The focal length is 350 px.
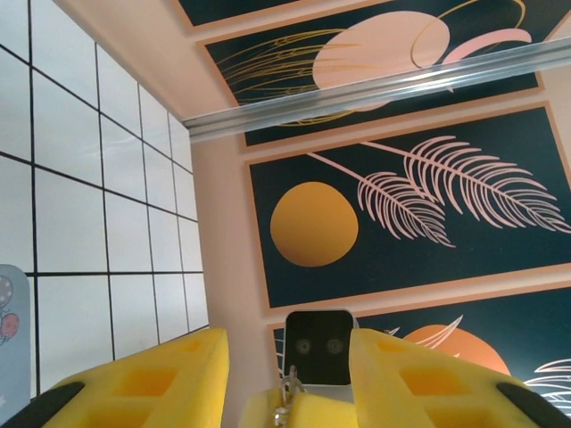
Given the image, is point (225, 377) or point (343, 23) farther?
point (343, 23)

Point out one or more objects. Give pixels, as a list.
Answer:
- key (287, 390)

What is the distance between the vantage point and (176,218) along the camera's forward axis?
60.4 cm

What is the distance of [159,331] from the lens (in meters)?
0.488

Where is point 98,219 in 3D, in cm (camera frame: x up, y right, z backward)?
(-0.4, -21.0, -39.7)

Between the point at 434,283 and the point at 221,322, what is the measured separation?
42.5 centimetres

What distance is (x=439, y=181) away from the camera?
2.313 ft

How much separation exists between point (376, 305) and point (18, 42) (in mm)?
654

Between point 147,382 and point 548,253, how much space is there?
0.780 meters

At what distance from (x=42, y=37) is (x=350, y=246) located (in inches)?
22.67

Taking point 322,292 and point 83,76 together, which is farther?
point 322,292

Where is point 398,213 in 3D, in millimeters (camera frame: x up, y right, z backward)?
(5, 230, -709)

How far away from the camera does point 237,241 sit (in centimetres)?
74.8

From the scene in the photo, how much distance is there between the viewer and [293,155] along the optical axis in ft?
2.499

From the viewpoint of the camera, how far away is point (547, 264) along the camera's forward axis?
2.129 ft

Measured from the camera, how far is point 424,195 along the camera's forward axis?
0.705m

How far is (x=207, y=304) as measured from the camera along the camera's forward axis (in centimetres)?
69.4

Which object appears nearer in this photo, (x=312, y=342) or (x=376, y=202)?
(x=312, y=342)
